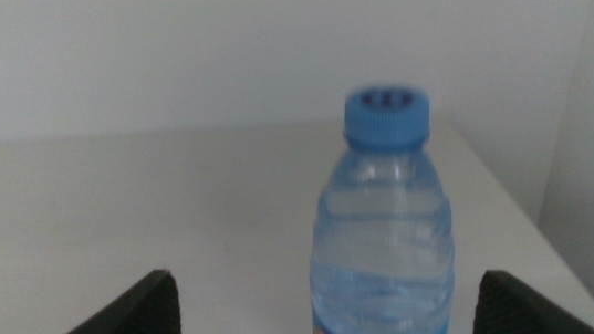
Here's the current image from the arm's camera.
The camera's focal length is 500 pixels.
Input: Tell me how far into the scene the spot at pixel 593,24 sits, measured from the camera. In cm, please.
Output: 50.2cm
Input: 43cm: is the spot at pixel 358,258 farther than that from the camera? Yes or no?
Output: No
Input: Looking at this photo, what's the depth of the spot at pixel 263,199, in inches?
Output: 16.3in
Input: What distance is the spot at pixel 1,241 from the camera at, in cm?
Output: 37.5cm
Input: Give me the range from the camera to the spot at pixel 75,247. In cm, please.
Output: 36.8cm
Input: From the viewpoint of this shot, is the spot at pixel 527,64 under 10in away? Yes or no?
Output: No
